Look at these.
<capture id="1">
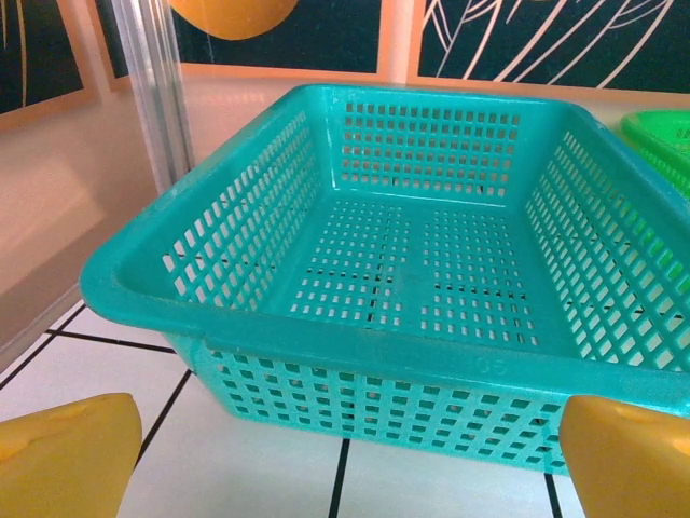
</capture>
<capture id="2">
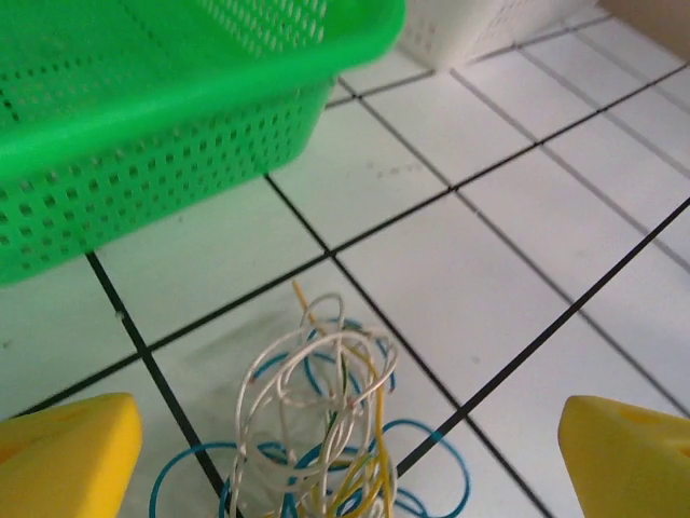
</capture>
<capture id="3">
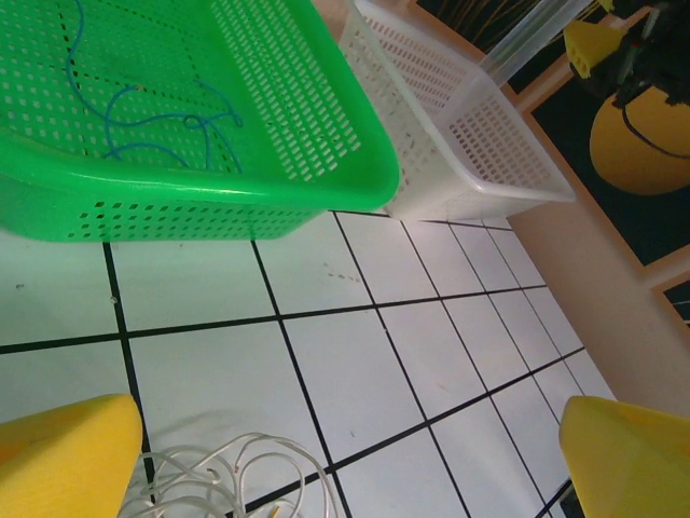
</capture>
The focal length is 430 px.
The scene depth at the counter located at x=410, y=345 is 36cm.
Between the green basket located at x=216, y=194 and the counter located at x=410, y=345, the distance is 23cm.
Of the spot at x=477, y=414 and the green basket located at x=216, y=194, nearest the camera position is the green basket located at x=216, y=194.
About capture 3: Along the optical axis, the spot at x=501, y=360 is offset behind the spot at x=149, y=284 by 20cm.
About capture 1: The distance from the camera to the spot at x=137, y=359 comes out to 26cm.
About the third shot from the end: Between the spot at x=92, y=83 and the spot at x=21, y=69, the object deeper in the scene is the spot at x=92, y=83.
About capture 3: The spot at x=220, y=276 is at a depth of 28cm.
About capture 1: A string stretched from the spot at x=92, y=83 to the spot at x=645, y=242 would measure 45cm.
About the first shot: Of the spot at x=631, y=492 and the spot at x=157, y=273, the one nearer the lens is the spot at x=631, y=492.
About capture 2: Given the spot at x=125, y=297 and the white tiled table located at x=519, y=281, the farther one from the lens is the white tiled table located at x=519, y=281.
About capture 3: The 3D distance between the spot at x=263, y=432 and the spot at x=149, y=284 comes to 11cm.
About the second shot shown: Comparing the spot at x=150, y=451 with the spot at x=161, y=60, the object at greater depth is the spot at x=161, y=60.
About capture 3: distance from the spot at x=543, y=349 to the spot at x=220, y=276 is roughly 42cm
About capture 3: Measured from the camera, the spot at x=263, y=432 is 24cm away.
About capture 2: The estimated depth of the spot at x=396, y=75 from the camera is 33cm.
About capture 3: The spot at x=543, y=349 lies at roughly 52cm from the camera.
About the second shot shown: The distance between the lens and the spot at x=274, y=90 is 15cm.
